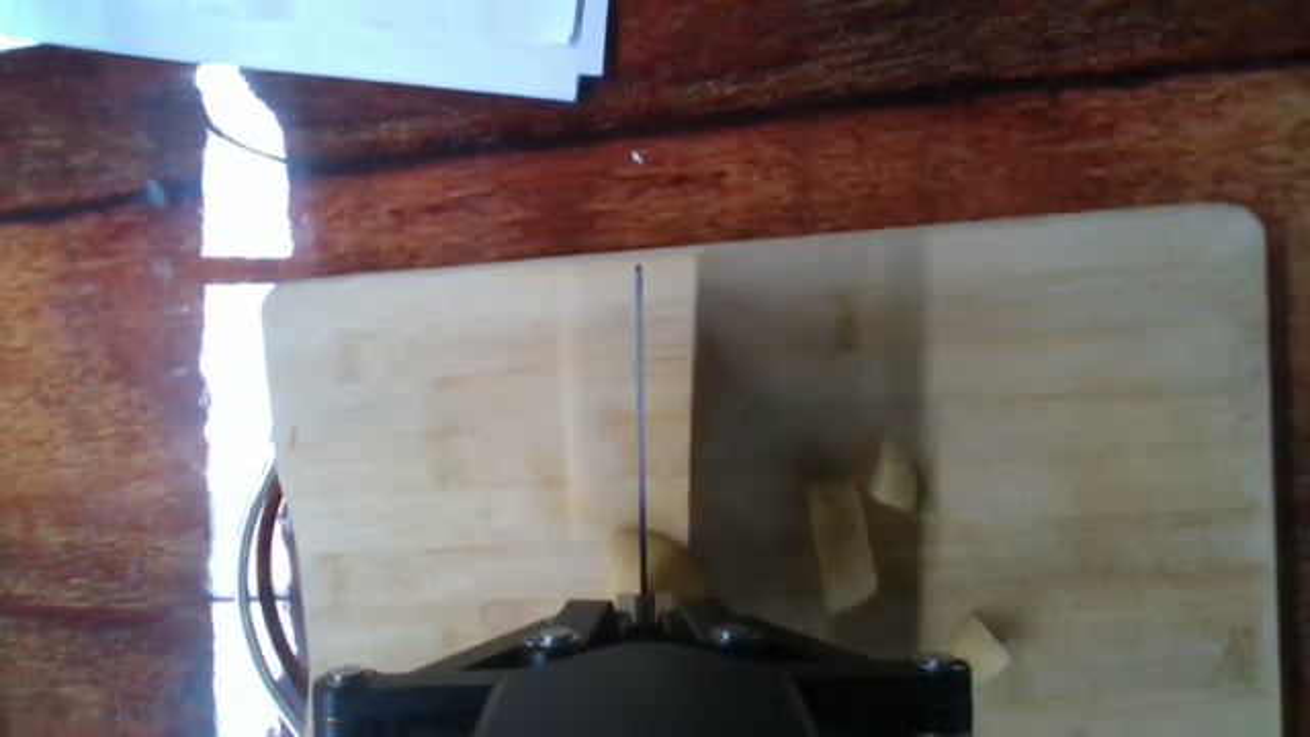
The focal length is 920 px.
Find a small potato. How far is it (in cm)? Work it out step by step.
Location: (848, 574)
Opposite edges: (831, 485), (854, 607)
Apparent span = sqrt((854 - 831)^2 + (607 - 485)^2) = 124 px
Actual span ≈ 4.0 cm
Distance = focal length * actual span / apparent span = 920 * 4.0 / 124 = 29.7 cm
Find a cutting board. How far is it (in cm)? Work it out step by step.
Location: (1044, 344)
Opposite edges: (292, 503), (1270, 469)
Apparent span = sqrt((1270 - 292)^2 + (503 - 469)^2) = 979 px
Actual span ≈ 33.0 cm
Distance = focal length * actual span / apparent span = 920 * 33.0 / 979 = 31.0 cm
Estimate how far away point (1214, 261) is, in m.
0.292
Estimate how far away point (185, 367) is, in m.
0.353
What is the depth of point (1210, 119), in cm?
30.6
